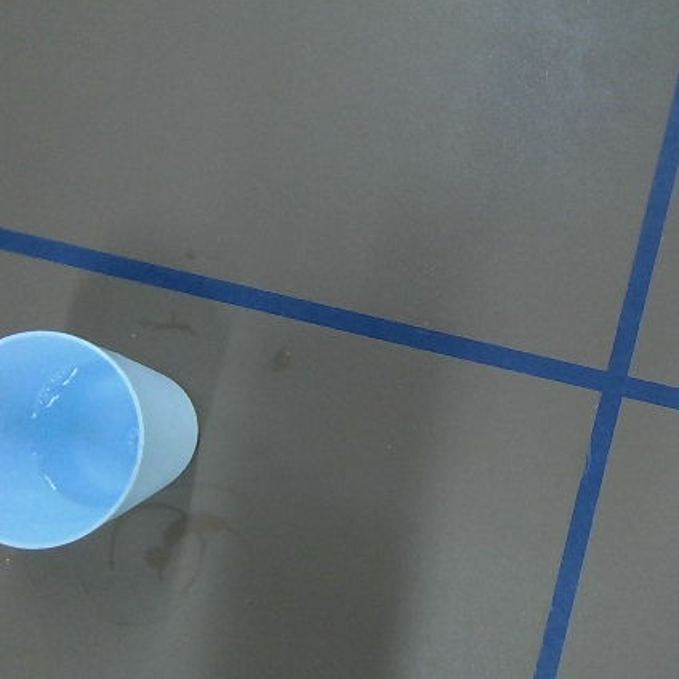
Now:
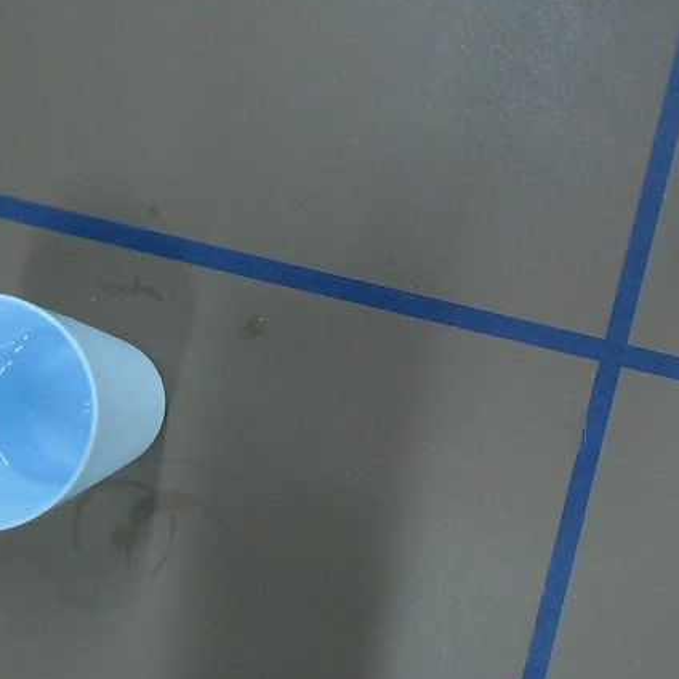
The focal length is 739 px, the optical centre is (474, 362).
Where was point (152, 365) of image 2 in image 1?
[187, 396]
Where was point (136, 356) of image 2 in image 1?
[173, 387]
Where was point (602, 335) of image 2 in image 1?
[604, 367]
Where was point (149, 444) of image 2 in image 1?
[183, 469]
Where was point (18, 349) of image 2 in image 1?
[66, 383]
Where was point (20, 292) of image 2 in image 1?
[65, 328]
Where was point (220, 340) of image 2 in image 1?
[249, 372]
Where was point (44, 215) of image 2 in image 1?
[88, 257]
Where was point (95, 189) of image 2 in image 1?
[136, 234]
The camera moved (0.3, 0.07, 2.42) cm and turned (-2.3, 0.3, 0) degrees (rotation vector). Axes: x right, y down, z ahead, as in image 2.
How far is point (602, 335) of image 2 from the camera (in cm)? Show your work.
Match in image 1: (604, 367)
Lens distortion: small
Without the rotation = (604, 367) rotated by (2.3, -0.3, 0) degrees = (600, 337)
Parallax in x = 600 - 602 = -2 px, too small to triangulate
Depth by eye ≈ 32.0 cm
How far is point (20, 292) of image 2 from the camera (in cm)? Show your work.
Match in image 1: (65, 328)
Lens distortion: small
Without the rotation = (65, 328) rotated by (2.3, -0.3, 0) degrees = (59, 298)
Parallax in x = 59 - 20 = 39 px
Pixels from centre = 59 - 474 = -415 px
Depth = (focal length * move right - pixels from centre * move ahead) / parallax = (739 * 0.3 - (-415) * 2.42) / 39 = (221.7 - (-1004.3)) / 39 = 1226 / 39 = 31.4 cm
